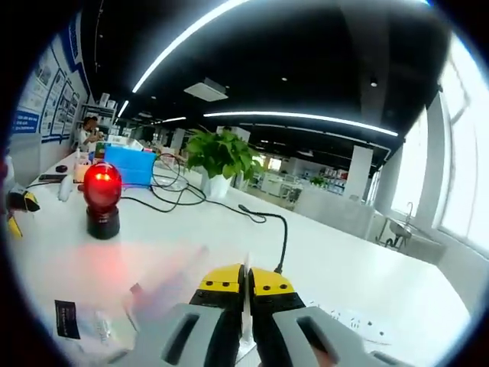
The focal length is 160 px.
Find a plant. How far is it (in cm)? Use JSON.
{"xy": [225, 156], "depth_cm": 63.7}
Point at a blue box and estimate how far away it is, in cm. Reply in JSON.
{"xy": [133, 164], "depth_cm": 47.7}
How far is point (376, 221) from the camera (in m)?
1.954
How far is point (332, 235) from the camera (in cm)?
59.3
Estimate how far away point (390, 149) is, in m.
3.446
